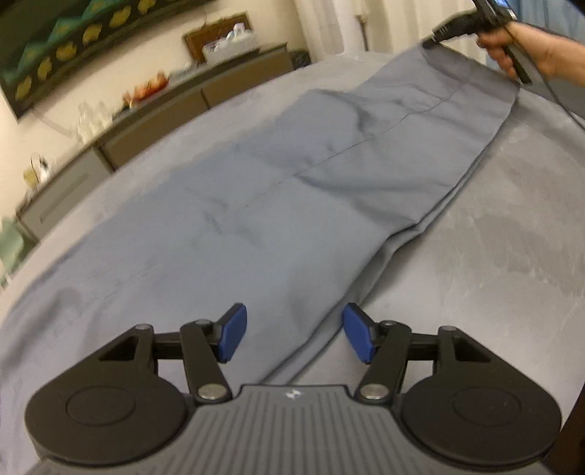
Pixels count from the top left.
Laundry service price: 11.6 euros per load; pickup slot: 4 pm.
Q1. For this image, is the camera closer to the surface at (162, 164) or not, when compared with the surface at (86, 141)?
A1. yep

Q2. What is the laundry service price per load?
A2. 11.6 euros

Q3. Could you check which is nearer to the camera, the spot at (512, 255) or the surface at (134, 81)?
A3. the spot at (512, 255)

Q4. What's the camera depth reading for the surface at (112, 151)? Round it.
A4. roughly 104 centimeters

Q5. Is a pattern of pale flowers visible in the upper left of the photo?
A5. Yes, it is.

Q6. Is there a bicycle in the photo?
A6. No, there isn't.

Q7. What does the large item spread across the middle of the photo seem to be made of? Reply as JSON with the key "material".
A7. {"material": "fabric"}

